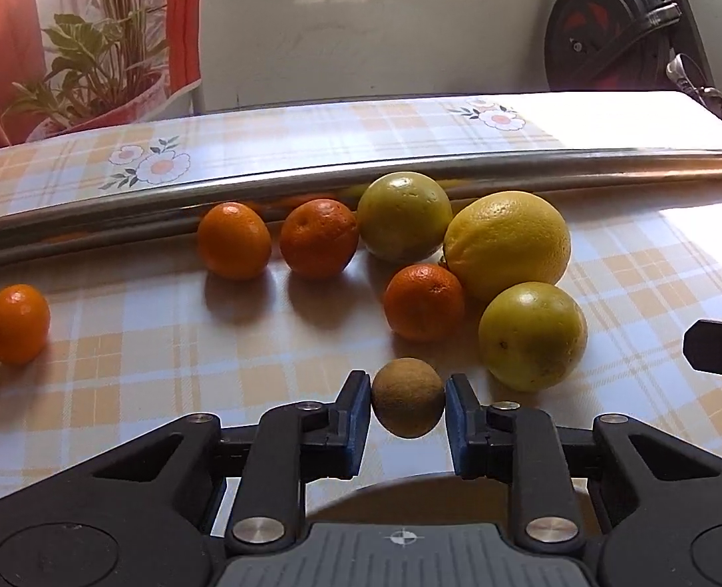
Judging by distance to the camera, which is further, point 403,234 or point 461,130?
point 461,130

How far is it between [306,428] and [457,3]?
144.2 cm

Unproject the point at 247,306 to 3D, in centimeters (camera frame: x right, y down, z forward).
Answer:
(-5.6, 0.7, 23.9)

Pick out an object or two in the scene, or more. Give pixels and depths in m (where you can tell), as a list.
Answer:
- long steel pole (348, 189)
- large yellow citrus (508, 245): 0.215 m
- checked tablecloth (148, 349): 0.218 m
- small round brown fruit (408, 398): 0.135 m
- exercise bike (647, 16): 0.851 m

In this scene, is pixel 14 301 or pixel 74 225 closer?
pixel 14 301

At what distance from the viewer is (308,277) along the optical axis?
0.827 feet

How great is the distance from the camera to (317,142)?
0.345 metres

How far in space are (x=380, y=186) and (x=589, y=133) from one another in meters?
0.256

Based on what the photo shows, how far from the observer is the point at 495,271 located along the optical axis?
8.55 inches

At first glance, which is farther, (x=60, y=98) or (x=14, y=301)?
(x=60, y=98)

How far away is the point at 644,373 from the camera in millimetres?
222

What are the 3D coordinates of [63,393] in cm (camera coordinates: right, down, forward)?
(-13.8, 4.7, 19.7)

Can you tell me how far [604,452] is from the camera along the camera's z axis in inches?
3.33

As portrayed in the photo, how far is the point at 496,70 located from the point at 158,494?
159.5 centimetres

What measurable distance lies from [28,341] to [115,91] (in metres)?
0.831

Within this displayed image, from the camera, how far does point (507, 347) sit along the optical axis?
0.637 feet

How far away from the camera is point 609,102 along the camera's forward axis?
0.451m

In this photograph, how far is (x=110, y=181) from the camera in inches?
11.94
